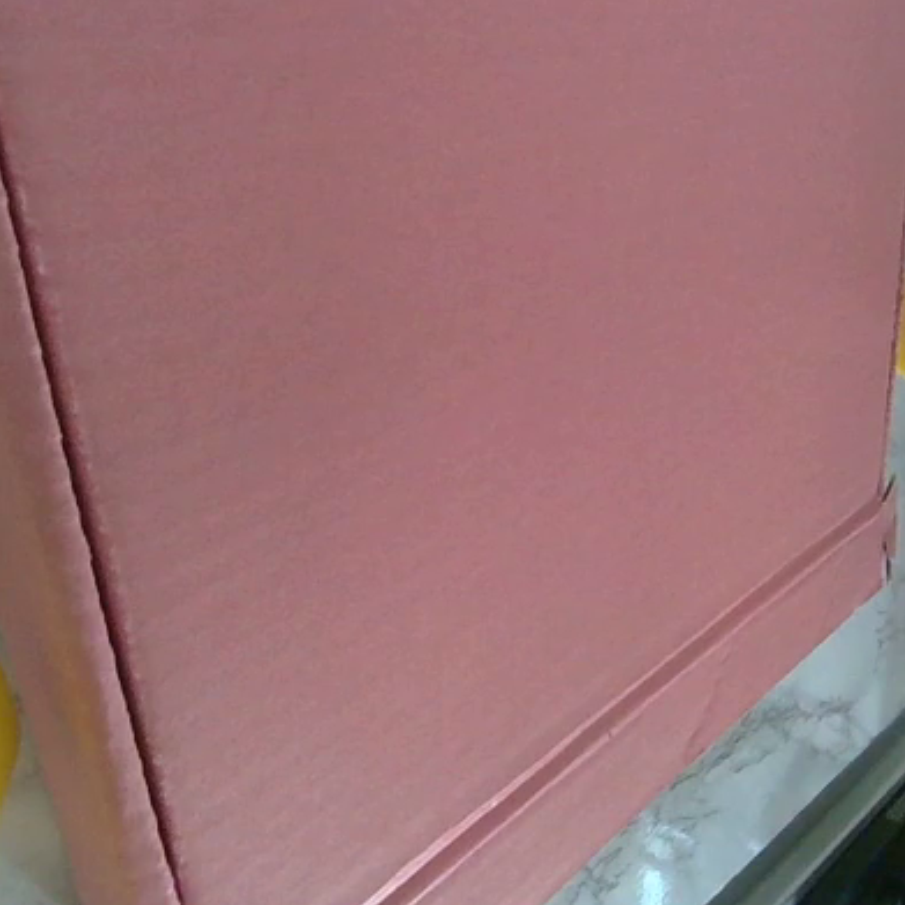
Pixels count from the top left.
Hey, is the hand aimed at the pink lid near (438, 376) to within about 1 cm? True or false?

false

